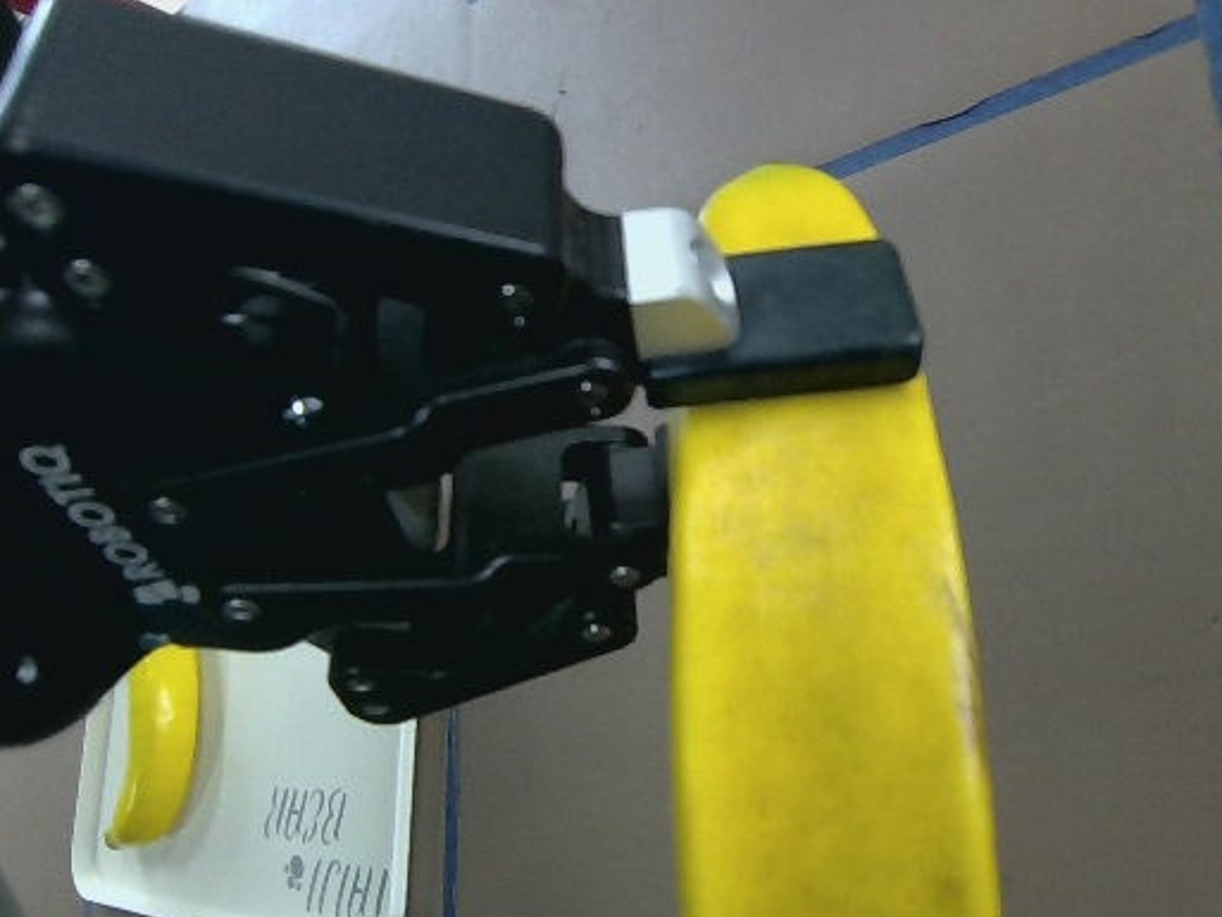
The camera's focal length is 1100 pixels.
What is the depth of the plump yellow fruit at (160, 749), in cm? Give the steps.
Real span: about 4.0 cm
Opposite edges: (130, 745), (196, 754)
Span in pixels = sqrt((196 - 130)^2 + (754 - 745)^2) = 67 px
Depth = focal length * real span / span in pixels = 1100 * 4.0 / 67 = 65.7 cm
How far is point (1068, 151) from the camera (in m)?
0.402
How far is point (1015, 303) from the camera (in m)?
0.404
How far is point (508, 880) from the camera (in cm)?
51.3
